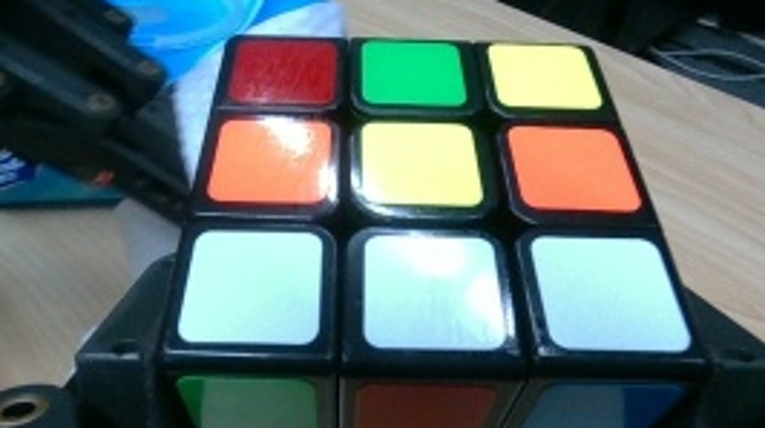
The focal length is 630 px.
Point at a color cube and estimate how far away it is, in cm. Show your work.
Location: (432, 343)
Opposite edges: (178, 276), (678, 283)
Size in the image = √((678 - 178)² + (283 - 276)²) = 500 px
True size ≈ 5.7 cm
Depth = focal length · true size / size in the image = 630 · 5.7 / 500 = 7.2 cm
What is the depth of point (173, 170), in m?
0.15
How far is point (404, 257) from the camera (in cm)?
7.2
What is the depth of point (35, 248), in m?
0.28
